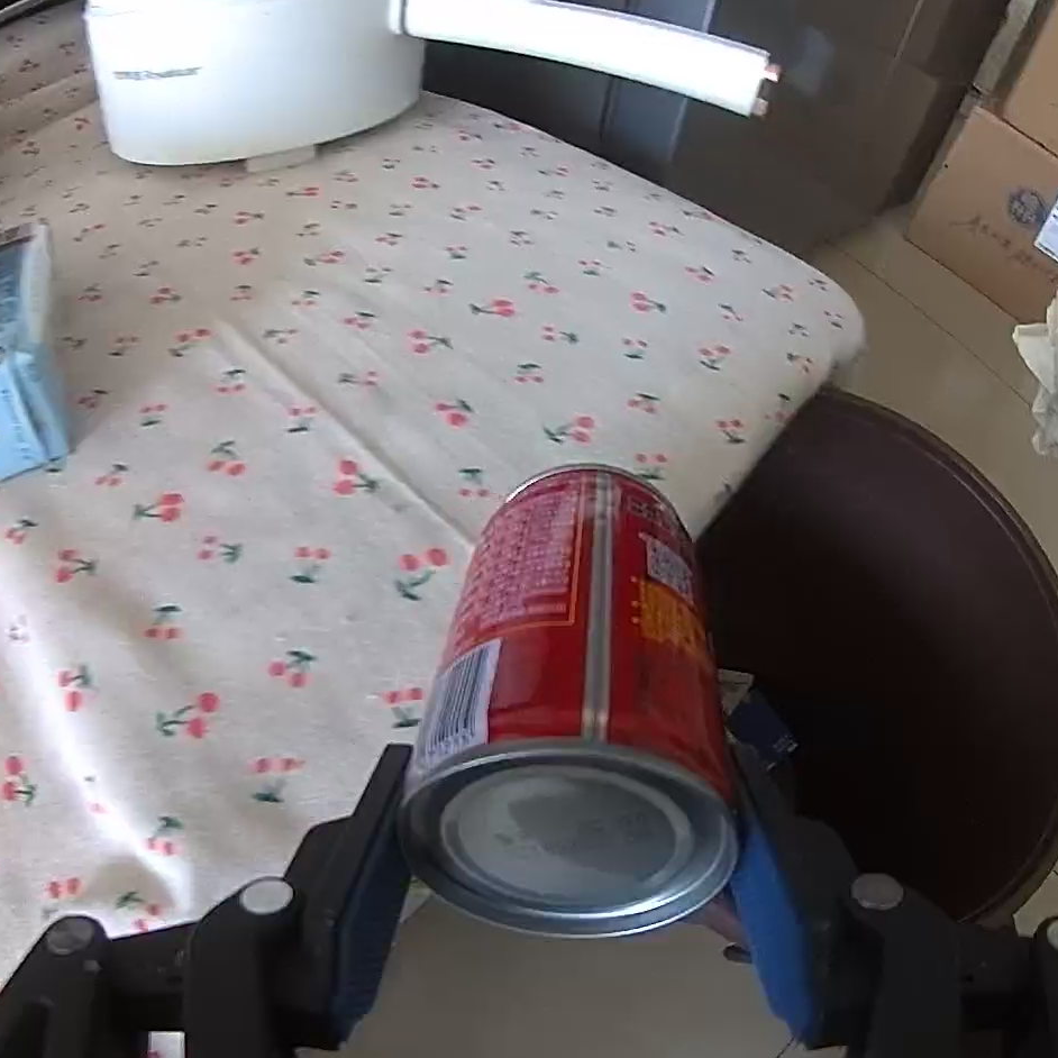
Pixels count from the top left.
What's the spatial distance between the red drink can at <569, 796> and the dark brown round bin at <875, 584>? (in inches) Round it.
14
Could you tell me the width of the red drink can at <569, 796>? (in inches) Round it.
2
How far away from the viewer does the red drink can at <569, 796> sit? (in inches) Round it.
4
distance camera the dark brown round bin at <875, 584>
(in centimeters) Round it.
38
